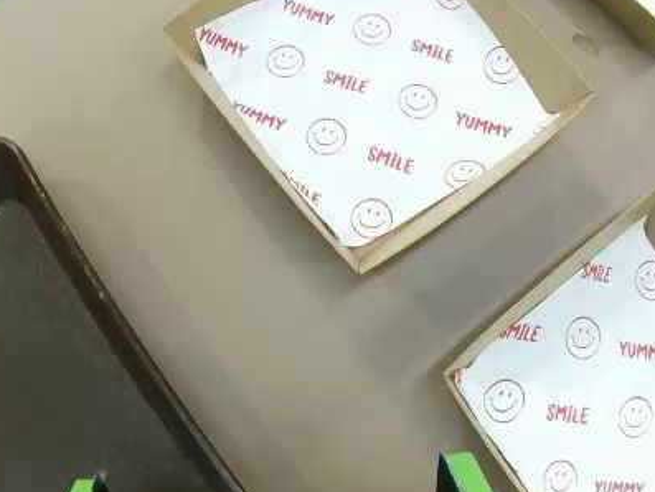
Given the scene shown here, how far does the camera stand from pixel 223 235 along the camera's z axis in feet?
0.838

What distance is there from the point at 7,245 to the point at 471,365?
21.7cm

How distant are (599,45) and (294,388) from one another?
22.5 cm

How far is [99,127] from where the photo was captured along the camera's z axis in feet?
0.886

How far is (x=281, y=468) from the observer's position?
0.232 metres

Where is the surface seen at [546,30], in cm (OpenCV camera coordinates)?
(11.1, -10.9, 27.5)

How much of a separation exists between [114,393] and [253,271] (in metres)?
0.080

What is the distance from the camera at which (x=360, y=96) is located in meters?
0.268

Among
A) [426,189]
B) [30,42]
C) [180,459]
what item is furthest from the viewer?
[30,42]

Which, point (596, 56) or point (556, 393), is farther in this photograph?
point (596, 56)

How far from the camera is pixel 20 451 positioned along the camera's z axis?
0.233 meters

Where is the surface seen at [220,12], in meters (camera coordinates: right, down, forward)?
(-0.049, -0.111, 0.266)

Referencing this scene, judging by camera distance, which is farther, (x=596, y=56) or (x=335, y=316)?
(x=596, y=56)

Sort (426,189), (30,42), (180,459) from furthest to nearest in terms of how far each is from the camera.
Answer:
(30,42) > (426,189) > (180,459)

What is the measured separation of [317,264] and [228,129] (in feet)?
0.248

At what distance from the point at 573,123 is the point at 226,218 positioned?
0.167m

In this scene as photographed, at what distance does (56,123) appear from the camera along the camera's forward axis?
0.272 metres

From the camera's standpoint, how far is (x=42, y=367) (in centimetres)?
24.1

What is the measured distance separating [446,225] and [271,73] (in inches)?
4.21

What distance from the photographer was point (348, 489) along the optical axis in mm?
229

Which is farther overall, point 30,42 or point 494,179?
point 30,42

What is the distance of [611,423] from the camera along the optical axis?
0.757ft

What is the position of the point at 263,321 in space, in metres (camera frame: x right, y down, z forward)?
(-0.027, 0.031, 0.246)
